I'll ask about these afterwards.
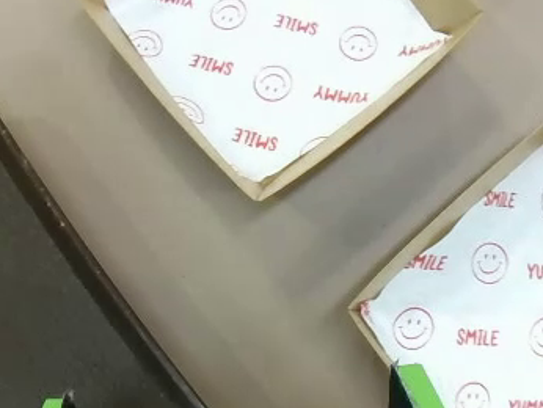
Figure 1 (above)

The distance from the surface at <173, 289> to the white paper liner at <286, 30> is 13.1 centimetres.
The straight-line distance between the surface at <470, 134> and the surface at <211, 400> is 16.7 centimetres.
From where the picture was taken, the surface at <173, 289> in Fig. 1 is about 24.6 centimetres away.
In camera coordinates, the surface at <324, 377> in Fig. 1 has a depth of 23.6 centimetres.
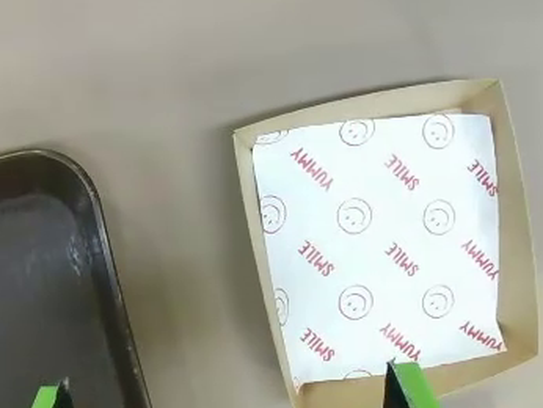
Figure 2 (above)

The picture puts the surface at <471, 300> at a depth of 29.0 centimetres.
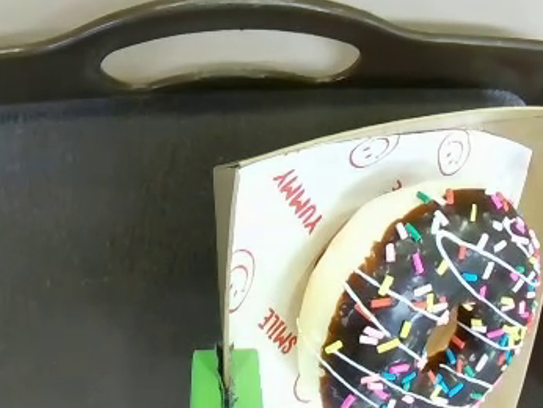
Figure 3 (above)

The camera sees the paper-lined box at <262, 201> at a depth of 14.3 centimetres.
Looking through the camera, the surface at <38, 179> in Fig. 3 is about 19.4 centimetres away.
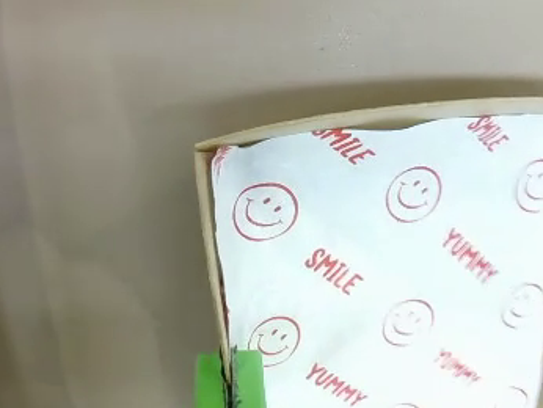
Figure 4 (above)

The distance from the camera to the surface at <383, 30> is 15.1 centimetres.
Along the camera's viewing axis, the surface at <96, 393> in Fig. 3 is 22.3 centimetres out.
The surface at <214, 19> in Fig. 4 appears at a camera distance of 14.5 centimetres.
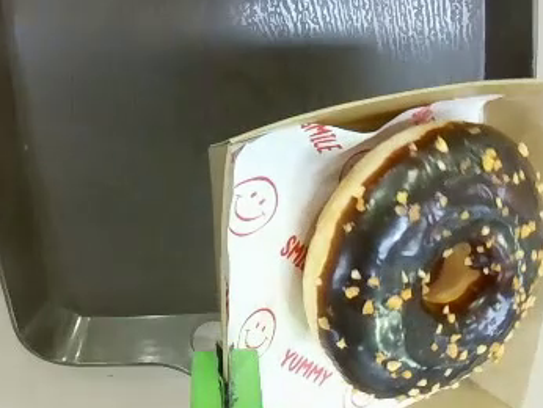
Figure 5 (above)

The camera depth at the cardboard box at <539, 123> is 18.5 centimetres.
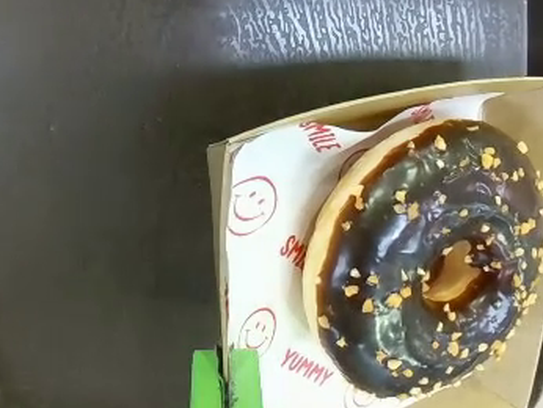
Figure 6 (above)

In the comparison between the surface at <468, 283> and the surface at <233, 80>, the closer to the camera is the surface at <468, 283>.
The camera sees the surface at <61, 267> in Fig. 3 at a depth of 20.5 centimetres.
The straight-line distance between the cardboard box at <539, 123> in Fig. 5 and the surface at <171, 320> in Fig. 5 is 22.8 centimetres.
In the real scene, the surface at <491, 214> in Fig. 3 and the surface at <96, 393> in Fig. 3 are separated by 17.1 centimetres, point to point.
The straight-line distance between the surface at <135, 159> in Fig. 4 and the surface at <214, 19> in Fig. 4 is 4.4 centimetres.
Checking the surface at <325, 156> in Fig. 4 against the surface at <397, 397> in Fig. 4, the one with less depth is the surface at <325, 156> in Fig. 4.
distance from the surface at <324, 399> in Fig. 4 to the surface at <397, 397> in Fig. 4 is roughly 2.7 centimetres
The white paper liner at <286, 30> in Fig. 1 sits 26.1 centimetres from the camera.
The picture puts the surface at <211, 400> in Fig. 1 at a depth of 23.7 centimetres.
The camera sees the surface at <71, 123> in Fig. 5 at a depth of 28.2 centimetres.
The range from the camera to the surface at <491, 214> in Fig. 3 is 16.3 centimetres.
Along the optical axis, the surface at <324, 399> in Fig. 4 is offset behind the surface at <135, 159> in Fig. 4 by 2.6 centimetres.
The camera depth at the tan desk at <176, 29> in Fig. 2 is 26.5 centimetres.
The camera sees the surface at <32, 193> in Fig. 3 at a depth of 19.5 centimetres.
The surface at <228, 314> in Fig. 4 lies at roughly 16.5 centimetres from the camera.
